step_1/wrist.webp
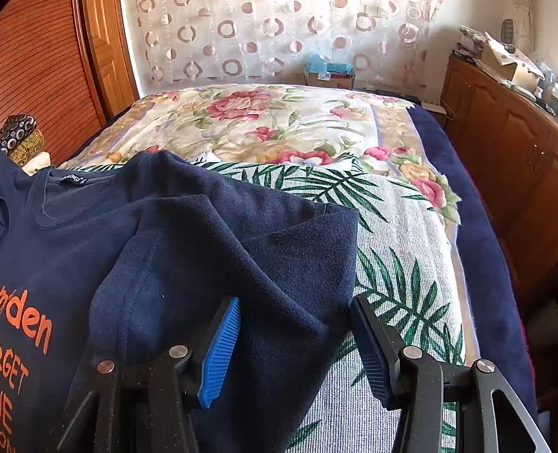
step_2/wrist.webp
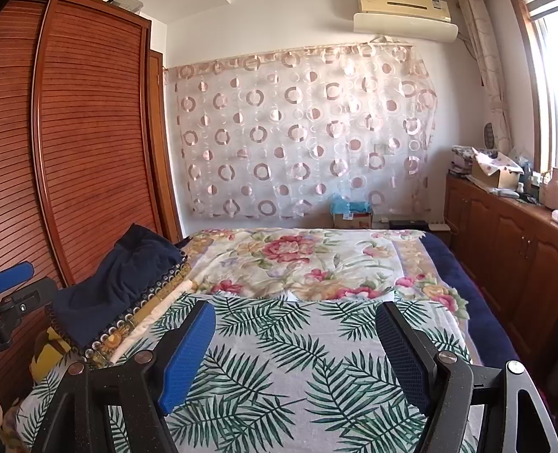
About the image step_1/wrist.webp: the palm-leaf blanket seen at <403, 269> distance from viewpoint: 14 cm.
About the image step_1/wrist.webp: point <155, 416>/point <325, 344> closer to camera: Point <155, 416>.
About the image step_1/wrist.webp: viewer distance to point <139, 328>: 11 cm.
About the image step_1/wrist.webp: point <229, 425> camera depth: 9 cm.
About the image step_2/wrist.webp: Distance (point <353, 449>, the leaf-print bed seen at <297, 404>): 9 cm.
